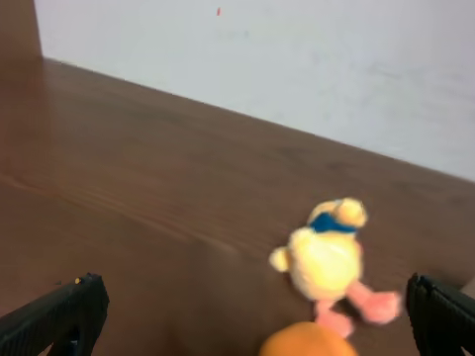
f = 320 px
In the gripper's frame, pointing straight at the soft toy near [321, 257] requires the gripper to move down.
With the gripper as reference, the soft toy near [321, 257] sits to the right.
